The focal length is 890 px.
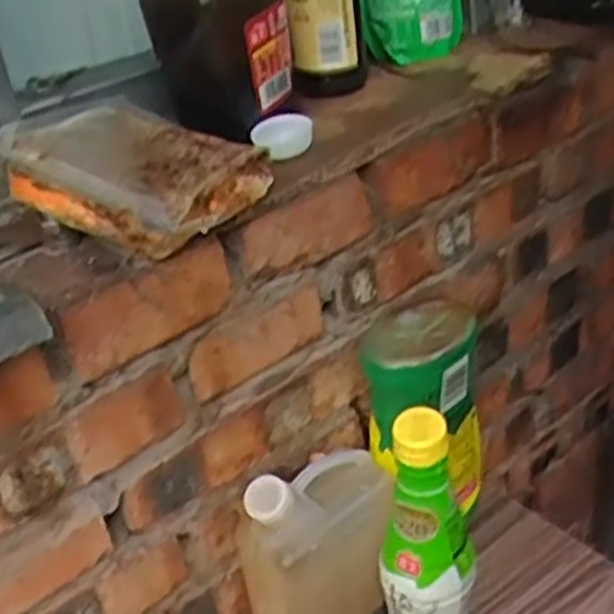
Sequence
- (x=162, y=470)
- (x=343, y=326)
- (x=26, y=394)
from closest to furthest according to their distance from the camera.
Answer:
(x=26, y=394), (x=162, y=470), (x=343, y=326)

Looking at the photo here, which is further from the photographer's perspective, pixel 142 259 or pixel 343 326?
pixel 343 326

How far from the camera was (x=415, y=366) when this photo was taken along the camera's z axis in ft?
2.054

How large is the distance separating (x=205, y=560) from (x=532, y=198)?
0.403 meters

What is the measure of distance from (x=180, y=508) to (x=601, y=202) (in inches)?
20.17

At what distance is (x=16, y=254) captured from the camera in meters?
0.565

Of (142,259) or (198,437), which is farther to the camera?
(198,437)

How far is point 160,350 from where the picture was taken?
0.553m

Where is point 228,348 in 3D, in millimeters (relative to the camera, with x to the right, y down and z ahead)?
(-51, 27, 594)

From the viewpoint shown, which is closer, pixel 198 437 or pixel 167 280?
pixel 167 280

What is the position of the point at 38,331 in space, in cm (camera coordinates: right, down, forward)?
(-13.9, 1.2, 47.1)

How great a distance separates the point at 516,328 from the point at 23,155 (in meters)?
0.466

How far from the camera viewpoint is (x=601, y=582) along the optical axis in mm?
715

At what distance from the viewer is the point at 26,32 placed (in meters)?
0.649

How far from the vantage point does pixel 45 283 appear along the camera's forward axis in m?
0.531

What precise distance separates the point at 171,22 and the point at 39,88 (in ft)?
0.358

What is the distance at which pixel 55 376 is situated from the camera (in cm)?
51.9

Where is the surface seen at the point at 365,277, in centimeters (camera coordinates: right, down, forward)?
(4.4, -2.2, 66.4)

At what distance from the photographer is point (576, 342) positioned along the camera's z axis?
89.3 centimetres

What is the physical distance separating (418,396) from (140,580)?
0.746 feet

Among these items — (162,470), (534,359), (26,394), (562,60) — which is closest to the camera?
(26,394)

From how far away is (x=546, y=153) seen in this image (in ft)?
2.475

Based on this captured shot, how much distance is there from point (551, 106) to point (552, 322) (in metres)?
0.220
